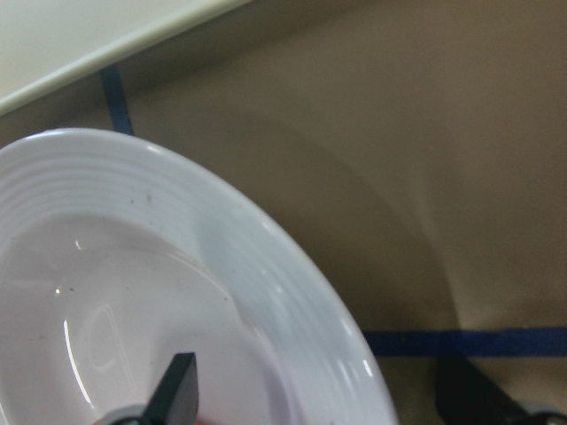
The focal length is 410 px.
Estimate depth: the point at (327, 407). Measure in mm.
116
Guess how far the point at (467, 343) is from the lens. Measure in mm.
132
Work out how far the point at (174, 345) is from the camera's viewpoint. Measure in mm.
177
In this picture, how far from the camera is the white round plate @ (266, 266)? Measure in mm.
115
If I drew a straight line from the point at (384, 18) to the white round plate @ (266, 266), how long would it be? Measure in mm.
81
